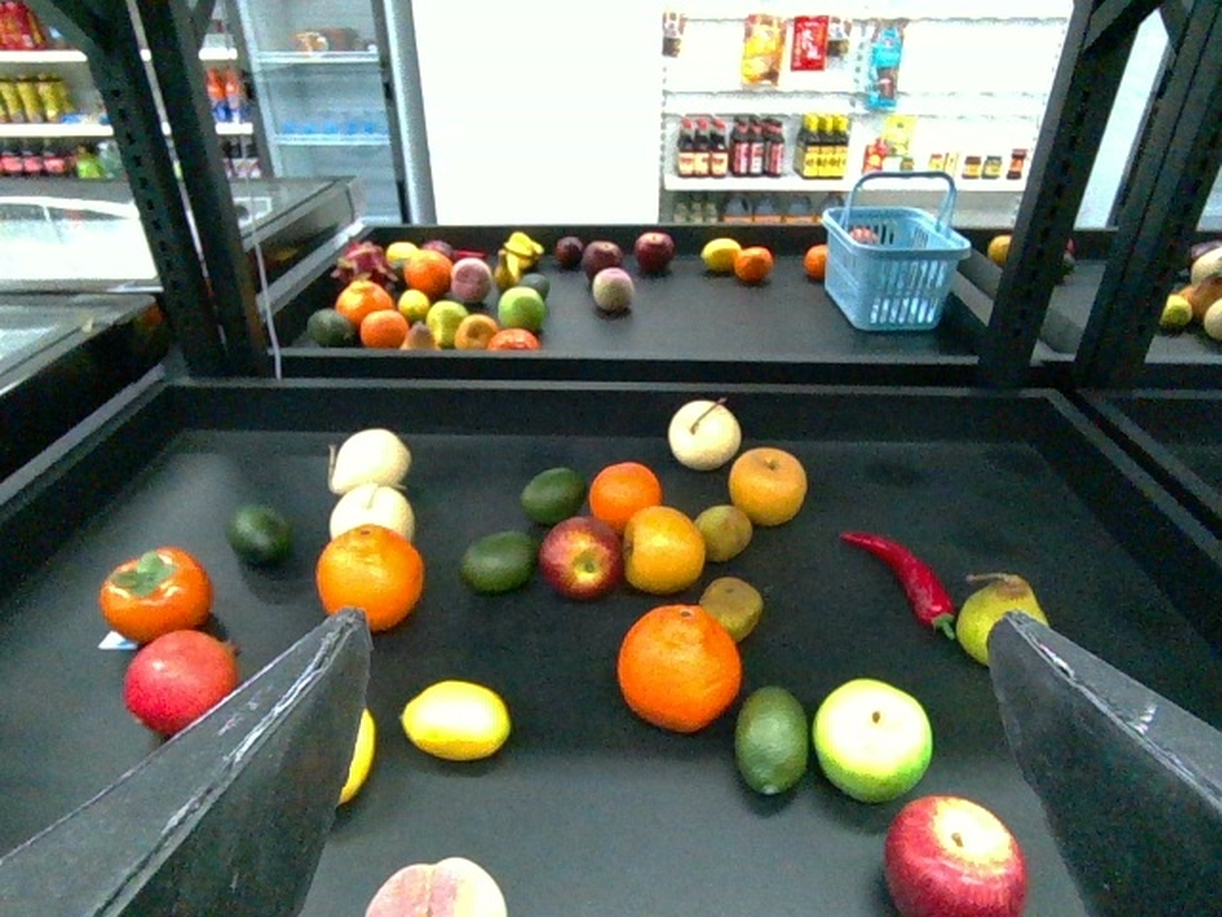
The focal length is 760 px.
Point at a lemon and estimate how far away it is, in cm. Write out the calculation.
Location: (455, 721)
Endpoints: (401, 720), (508, 720)
Apparent span = 508 − 401 = 107 px
Real span ≈ 8.3 cm
Depth = focal length × real span / apparent span = 760 × 8.3 / 107 = 59.0 cm
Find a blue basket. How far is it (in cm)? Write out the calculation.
Location: (888, 285)
Endpoints: (829, 251), (969, 251)
Apparent span = 969 − 829 = 140 px
Real span ≈ 25.7 cm
Depth = focal length × real span / apparent span = 760 × 25.7 / 140 = 139.5 cm
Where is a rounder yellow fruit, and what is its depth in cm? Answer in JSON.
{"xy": [718, 256], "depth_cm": 171.9}
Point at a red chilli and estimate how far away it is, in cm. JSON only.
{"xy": [930, 602], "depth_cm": 70.9}
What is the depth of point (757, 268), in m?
1.643
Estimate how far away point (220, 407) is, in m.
1.018
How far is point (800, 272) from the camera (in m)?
1.686
